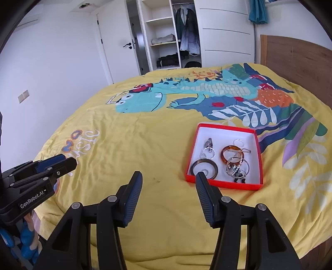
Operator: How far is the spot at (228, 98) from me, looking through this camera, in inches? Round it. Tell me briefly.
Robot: The z-distance from the camera to the spot at (228, 98) is 23 inches.
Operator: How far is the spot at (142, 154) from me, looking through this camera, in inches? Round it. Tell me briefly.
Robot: The z-distance from the camera to the spot at (142, 154) is 16 inches.
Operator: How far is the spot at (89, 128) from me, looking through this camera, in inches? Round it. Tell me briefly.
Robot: The z-distance from the camera to the spot at (89, 128) is 23 inches.
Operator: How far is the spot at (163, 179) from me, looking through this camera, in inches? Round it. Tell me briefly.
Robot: The z-distance from the camera to the spot at (163, 179) is 13 inches.
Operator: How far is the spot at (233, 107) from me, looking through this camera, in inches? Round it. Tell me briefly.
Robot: The z-distance from the camera to the spot at (233, 107) is 20 inches.
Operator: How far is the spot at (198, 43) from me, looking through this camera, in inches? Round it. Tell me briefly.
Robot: The z-distance from the camera to the spot at (198, 43) is 48 inches.
